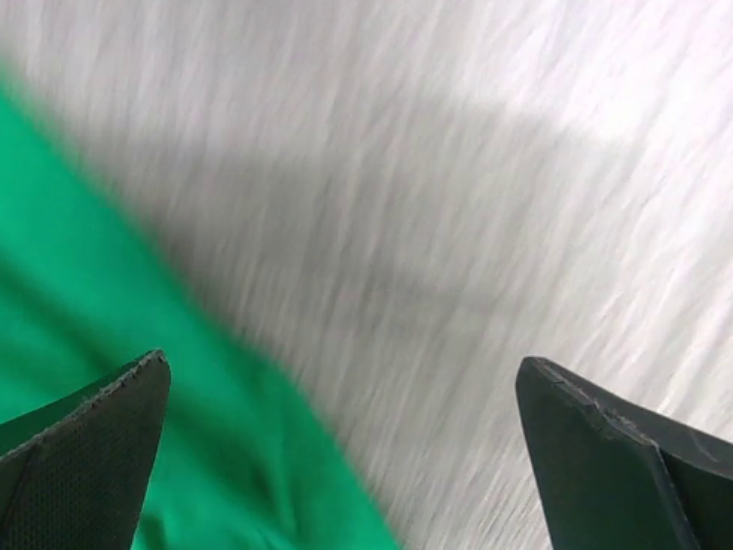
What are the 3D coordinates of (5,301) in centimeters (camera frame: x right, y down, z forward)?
(-10.5, 0.8, 16.7)

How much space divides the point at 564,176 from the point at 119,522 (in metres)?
0.133

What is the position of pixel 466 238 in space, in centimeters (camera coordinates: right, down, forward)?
(2.7, -1.0, 16.2)

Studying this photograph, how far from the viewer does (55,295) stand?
166 millimetres

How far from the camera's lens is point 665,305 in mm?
165

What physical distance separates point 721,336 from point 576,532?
90mm

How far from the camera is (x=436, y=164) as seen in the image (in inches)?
6.11

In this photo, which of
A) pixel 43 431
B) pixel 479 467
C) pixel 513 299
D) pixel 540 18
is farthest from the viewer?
pixel 479 467

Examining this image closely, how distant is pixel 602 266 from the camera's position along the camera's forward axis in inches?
6.39

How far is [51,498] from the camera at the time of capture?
8.8cm

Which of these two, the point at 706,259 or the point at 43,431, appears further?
the point at 706,259

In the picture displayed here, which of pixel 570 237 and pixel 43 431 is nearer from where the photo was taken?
pixel 43 431

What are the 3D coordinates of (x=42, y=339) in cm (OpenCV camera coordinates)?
(-9.6, 1.9, 17.0)

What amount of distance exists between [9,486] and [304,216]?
3.95 inches

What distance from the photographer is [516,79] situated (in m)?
0.147

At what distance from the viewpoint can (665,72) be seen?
14.5 cm

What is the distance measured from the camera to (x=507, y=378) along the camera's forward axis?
6.92 inches

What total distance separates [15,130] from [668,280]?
0.592 feet

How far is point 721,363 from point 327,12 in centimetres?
14.8

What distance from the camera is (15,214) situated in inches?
6.19

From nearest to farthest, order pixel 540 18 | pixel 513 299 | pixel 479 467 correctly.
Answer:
pixel 540 18 < pixel 513 299 < pixel 479 467

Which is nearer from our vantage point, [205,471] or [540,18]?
[540,18]

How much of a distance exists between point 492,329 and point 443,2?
0.088 metres
